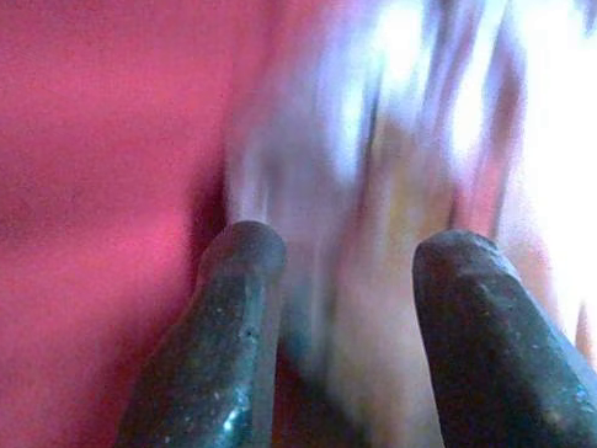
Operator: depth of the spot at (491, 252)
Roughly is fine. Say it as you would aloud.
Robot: Nine centimetres.
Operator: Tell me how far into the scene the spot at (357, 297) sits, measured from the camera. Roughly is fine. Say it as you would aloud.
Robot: Thirty-two centimetres.
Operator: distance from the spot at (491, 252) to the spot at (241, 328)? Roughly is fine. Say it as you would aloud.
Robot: Five centimetres.
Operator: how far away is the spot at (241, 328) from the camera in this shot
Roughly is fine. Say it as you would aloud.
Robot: Six centimetres.
